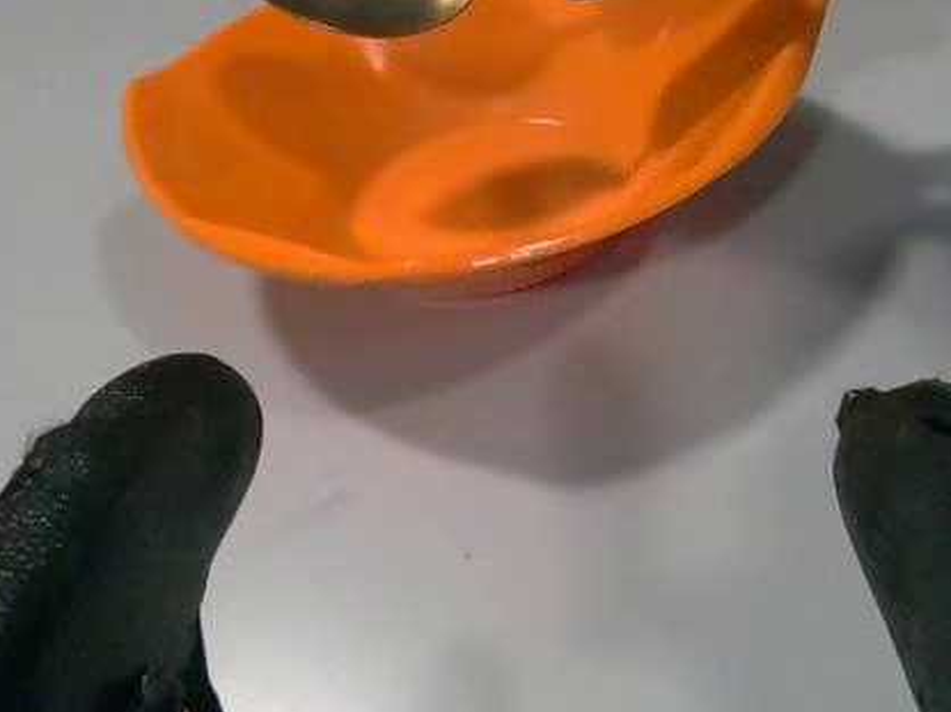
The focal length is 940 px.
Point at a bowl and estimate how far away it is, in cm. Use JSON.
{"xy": [464, 156], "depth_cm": 31.9}
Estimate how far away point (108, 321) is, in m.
0.303
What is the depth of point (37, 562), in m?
0.065
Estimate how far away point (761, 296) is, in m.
0.251
